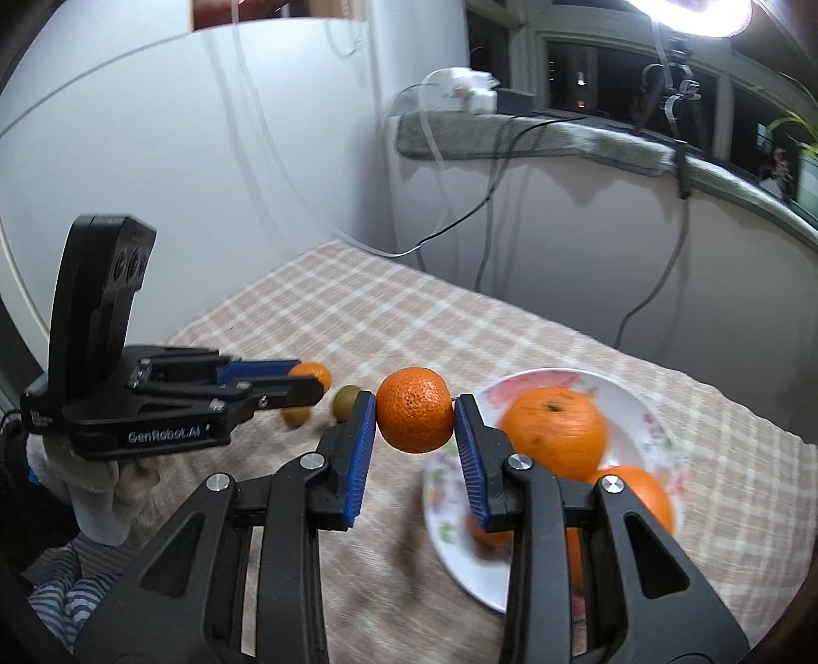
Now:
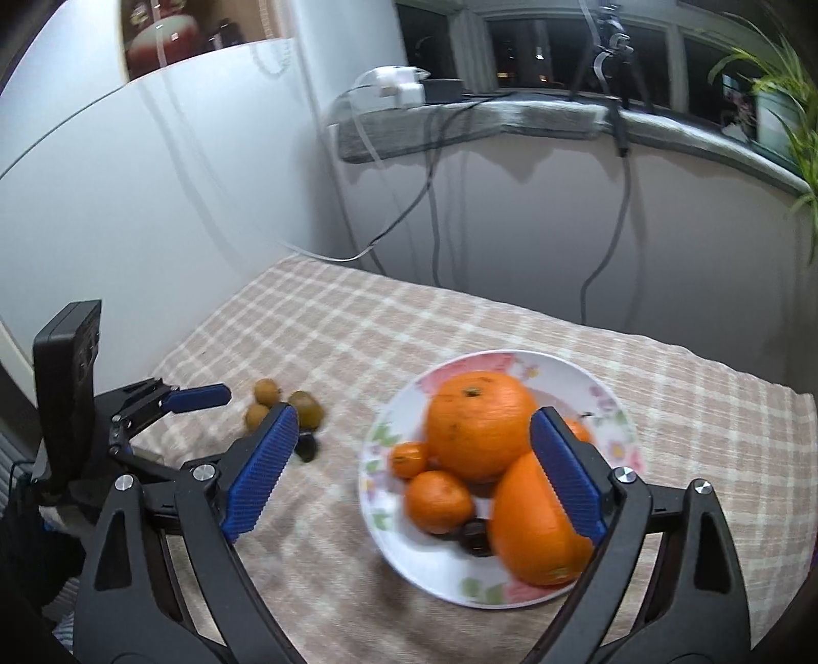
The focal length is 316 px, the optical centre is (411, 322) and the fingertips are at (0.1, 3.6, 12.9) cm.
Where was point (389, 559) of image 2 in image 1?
[452, 574]
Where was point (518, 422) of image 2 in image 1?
[598, 441]
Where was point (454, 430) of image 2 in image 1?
[537, 443]
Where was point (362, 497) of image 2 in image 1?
[427, 507]
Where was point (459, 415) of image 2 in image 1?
[545, 428]
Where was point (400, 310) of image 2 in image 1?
[455, 314]
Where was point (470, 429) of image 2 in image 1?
[555, 444]
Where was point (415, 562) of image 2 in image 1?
[479, 577]
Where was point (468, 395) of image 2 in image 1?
[551, 410]
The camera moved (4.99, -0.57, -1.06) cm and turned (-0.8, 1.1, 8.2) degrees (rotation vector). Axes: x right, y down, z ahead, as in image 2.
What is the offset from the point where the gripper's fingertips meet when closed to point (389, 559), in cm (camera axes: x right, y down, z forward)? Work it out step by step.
Match in image 1: (452, 574)
Lens distortion: too large to triangulate
Depth by eye: about 13.4 cm
Right of the camera: about -1.2 cm
Down from the camera: about 12.7 cm
From the fingertips = (right, down, depth) - fingertips = (-1.2, 12.7, 13.4) - (0.1, 3.6, 12.9) = (-1.3, 9.1, 0.5) cm
Would the fingertips close on that exact spot? no
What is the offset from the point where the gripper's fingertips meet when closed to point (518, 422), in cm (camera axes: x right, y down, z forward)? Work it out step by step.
Match in image 1: (598, 441)
Lens distortion: too large to triangulate
Depth by eye: about 15.9 cm
Right of the camera: about 5.8 cm
Down from the camera: about 5.4 cm
From the fingertips = (right, down, depth) - fingertips = (5.8, 5.4, 15.9) - (0.1, 3.6, 12.9) = (5.7, 1.8, 3.0) cm
Would the fingertips close on that exact spot? no
